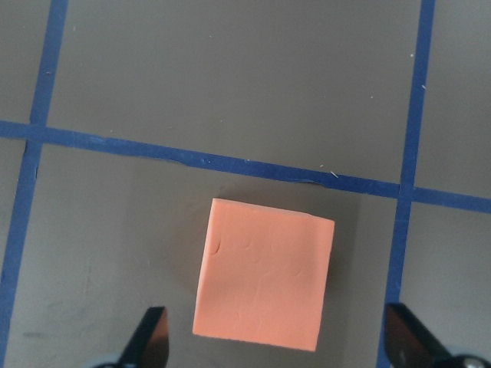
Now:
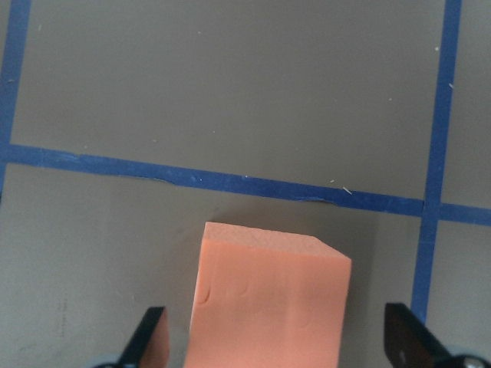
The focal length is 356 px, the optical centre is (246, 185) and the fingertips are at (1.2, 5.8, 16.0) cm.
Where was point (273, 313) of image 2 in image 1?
[271, 263]
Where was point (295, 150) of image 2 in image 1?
[291, 139]
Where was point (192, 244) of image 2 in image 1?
[201, 216]
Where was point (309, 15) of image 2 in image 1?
[305, 24]
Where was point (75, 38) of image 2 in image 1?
[104, 38]
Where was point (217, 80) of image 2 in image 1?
[225, 77]
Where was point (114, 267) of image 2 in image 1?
[133, 235]
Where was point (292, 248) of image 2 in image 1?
[287, 213]
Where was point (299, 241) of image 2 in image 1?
[293, 212]
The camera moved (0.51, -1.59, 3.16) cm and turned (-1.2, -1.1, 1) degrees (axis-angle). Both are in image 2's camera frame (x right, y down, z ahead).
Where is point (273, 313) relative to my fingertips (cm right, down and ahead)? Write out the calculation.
Same point in image 1: (271, 263)
Lens distortion: small
With the camera's turn undone = (271, 263) rotated by (1.2, 1.1, -1) degrees = (279, 255)
Parallax in y = 255 - 313 = -58 px
Pixels from centre = 255 - 185 = 70 px
Depth = (focal length · move down - pixels from centre · move ahead) / parallax = (356 · (-1.59) - 70 · 3.16) / (-58) = (-566.04 - 221.2) / (-58) = -787.24 / (-58) = 13.6 cm
Right of the camera = (x - centre x) · depth / focal length = (273 - 246) · 13.6 / 356 = 1.0 cm
Down from the camera = (y - centre y) · depth / focal length = (313 - 185) · 13.6 / 356 = 4.9 cm
Offset = (right, down, depth) - fingertips = (1.0, 4.9, 13.6) - (1.2, 5.8, 16.0) = (-0.2, -0.9, -2.4) cm
Is that point where the fingertips would close? maybe
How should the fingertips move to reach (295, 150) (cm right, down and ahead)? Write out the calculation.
Same point in image 1: (291, 139)
Lens distortion: small
With the camera's turn undone = (291, 139) rotated by (1.2, 1.1, -1) degrees = (297, 130)
Parallax in y = 130 - 150 = -20 px
Pixels from centre = 130 - 185 = -55 px
Depth = (focal length · move down - pixels from centre · move ahead) / parallax = (356 · (-1.59) - (-55) · 3.16) / (-20) = (-566.04 - (-173.8)) / (-20) = -392.24 / (-20) = 19.6 cm
Right of the camera = (x - centre x) · depth / focal length = (295 - 246) · 19.6 / 356 = 2.7 cm
Down from the camera = (y - centre y) · depth / focal length = (150 - 185) · 19.6 / 356 = -1.9 cm
Offset = (right, down, depth) - fingertips = (2.7, -1.9, 19.6) - (1.2, 5.8, 16.0) = (1.5, -7.7, 3.6) cm
Is that point where the fingertips would close? no
